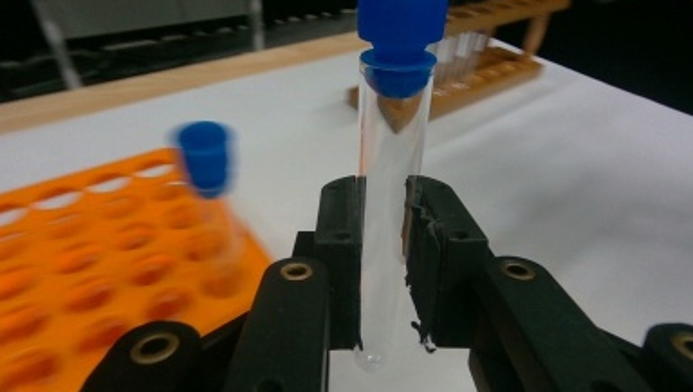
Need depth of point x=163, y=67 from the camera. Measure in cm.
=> 176.6 centimeters
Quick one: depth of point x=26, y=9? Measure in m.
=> 1.592 meters
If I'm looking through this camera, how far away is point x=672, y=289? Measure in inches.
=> 9.2 inches
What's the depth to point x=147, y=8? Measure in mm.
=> 1474 millimeters
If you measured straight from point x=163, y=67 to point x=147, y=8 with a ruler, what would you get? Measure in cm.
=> 32.8 centimeters
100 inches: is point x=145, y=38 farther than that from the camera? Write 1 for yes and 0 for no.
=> 0
